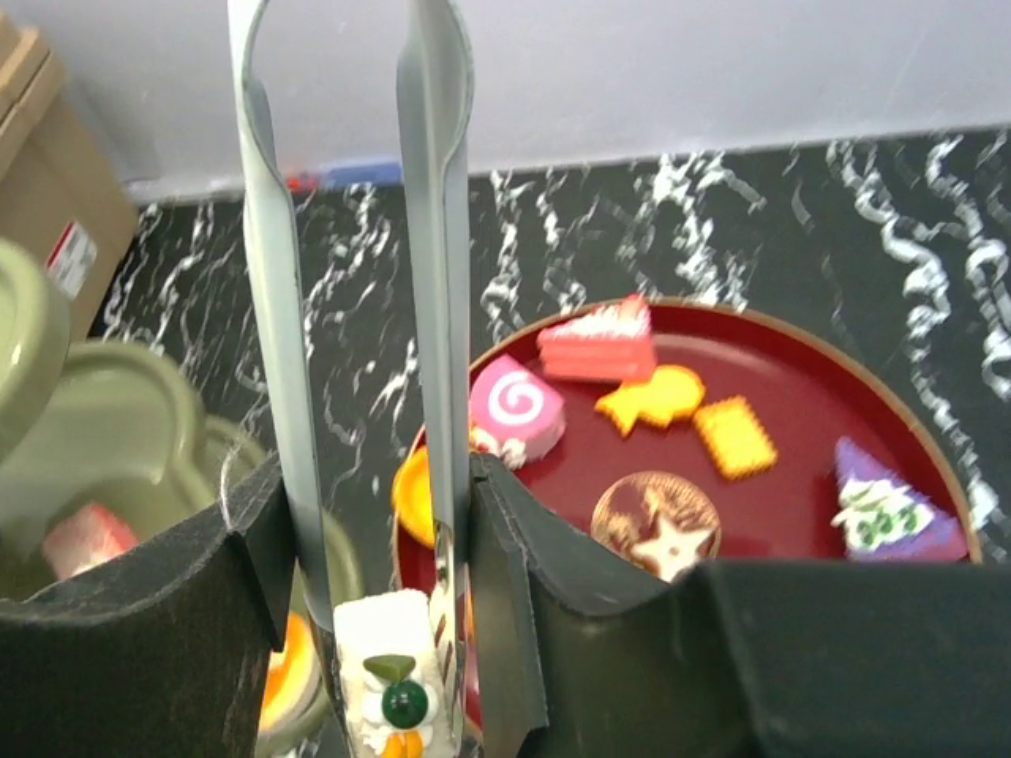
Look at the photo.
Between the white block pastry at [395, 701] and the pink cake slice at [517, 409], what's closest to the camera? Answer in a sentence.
Between the pink cake slice at [517, 409] and the white block pastry at [395, 701], the nearer to the camera turns out to be the white block pastry.
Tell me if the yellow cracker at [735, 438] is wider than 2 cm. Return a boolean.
True
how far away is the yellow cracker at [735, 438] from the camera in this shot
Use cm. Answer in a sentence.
In camera coordinates, the yellow cracker at [735, 438] has a depth of 40.5 cm.
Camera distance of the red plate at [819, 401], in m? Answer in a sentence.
From the viewpoint of this photo, the red plate at [819, 401] is 0.417 m away.
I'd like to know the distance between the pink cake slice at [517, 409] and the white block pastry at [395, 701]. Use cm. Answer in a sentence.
The straight-line distance between the pink cake slice at [517, 409] and the white block pastry at [395, 701] is 30.8 cm.
